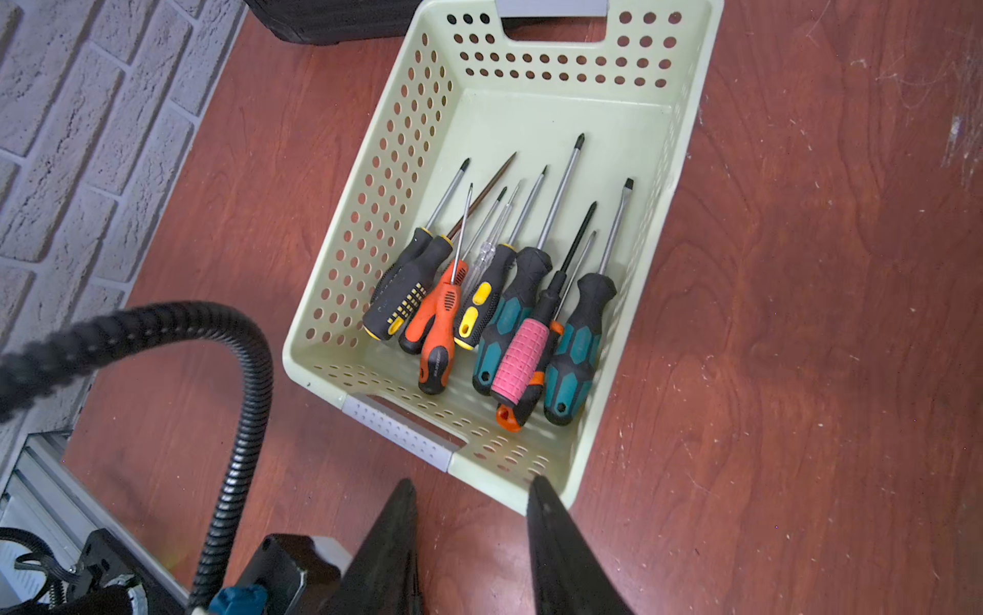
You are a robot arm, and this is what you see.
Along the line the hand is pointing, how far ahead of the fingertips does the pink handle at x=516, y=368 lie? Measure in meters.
Approximately 0.125 m.
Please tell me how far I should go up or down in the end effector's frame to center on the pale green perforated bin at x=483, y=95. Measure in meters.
Move 0.108 m up.
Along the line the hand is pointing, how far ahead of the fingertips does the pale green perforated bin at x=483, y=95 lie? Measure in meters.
Approximately 0.319 m.
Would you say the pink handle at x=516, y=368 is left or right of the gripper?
The answer is right.
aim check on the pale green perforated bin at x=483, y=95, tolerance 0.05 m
no
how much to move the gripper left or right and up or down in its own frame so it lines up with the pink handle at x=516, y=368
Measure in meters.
The gripper should go 0.023 m right and 0.049 m down.
